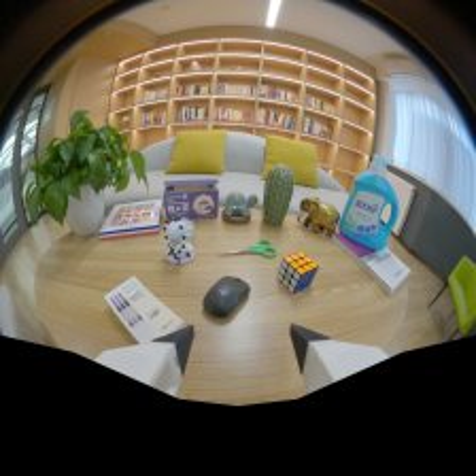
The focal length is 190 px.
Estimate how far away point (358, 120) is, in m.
1.968
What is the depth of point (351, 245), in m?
0.469
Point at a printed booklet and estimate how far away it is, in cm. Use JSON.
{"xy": [141, 309], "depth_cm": 24.8}
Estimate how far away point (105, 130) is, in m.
0.339
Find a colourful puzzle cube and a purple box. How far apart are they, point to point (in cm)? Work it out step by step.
Colourful puzzle cube: at (298, 273), depth: about 31.5 cm
Purple box: at (192, 198), depth: about 51.2 cm
Gap in the image plane: about 29.6 cm
Depth gap = 51.2 - 31.5 = 19.7 cm
Total distance = sqrt(gap in the image plane^2 + depth gap^2) = sqrt(29.6^2 + 19.7^2) = 35.6 cm
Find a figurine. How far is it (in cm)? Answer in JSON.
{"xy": [179, 241], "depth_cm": 34.7}
